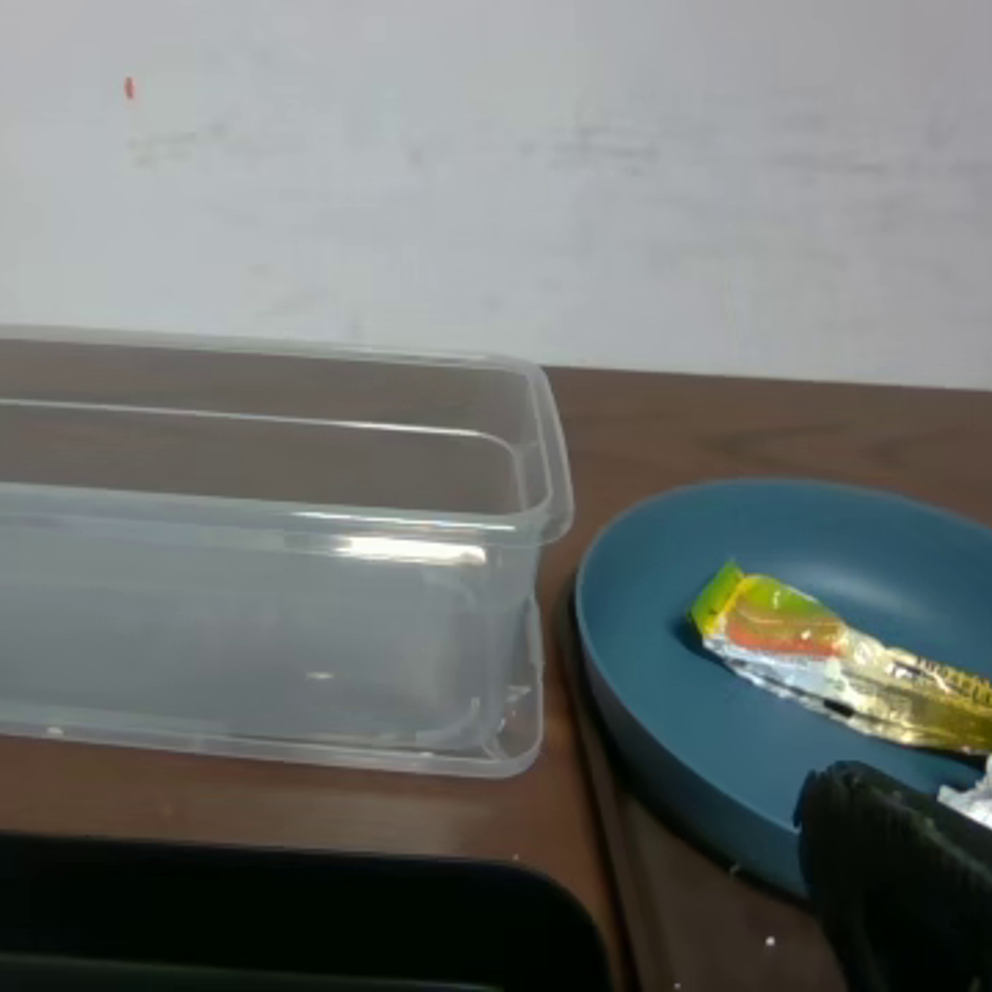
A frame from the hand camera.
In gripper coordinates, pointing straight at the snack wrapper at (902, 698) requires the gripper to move down.
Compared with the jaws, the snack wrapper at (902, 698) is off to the right.
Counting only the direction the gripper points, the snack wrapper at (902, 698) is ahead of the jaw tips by 7 inches.
